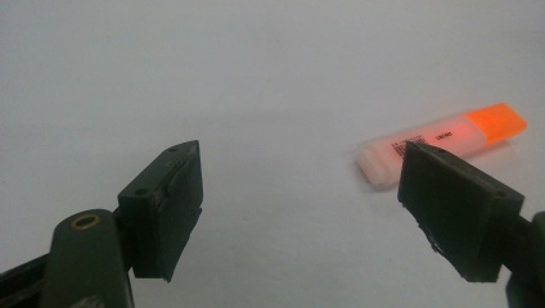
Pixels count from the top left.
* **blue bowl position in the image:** not visible
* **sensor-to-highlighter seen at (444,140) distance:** 16.4 centimeters
